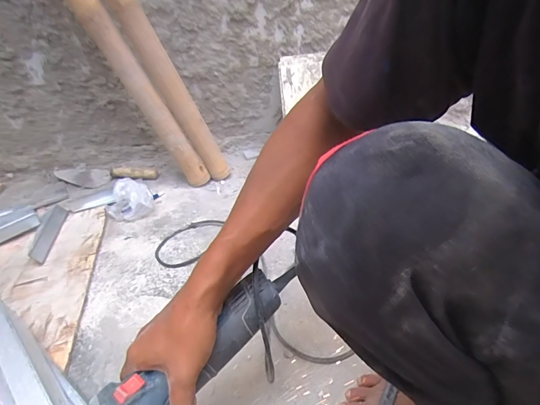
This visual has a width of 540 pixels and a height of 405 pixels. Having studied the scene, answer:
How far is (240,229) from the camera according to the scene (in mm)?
358

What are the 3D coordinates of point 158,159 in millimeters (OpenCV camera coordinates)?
(-350, -134, 1109)

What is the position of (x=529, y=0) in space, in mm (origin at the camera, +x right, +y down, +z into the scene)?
(128, -100, 172)

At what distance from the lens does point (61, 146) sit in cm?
108.1

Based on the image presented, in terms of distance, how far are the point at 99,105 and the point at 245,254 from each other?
86.9 cm

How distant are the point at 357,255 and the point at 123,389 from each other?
29.4 cm

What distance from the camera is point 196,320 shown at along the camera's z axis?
337 millimetres

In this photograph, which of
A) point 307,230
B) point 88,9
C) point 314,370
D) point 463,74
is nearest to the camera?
point 307,230

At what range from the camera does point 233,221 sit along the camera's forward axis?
365 millimetres

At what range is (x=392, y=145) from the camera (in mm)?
182

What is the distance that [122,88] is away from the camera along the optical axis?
0.999 m

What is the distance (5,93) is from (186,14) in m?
0.562

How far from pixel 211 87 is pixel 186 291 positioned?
0.775 meters

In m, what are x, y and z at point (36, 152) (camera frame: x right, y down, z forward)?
(-0.716, -0.155, 1.085)

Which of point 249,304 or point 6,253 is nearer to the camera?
point 249,304

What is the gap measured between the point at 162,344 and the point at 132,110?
85.9 centimetres

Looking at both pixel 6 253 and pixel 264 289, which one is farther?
pixel 6 253

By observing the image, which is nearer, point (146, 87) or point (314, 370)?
point (314, 370)

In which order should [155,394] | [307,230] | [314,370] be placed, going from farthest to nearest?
1. [314,370]
2. [155,394]
3. [307,230]

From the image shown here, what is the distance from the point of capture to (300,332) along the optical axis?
59.1 cm

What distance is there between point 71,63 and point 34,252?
0.523m

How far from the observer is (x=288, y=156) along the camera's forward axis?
1.164ft

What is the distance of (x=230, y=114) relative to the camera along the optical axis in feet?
3.460
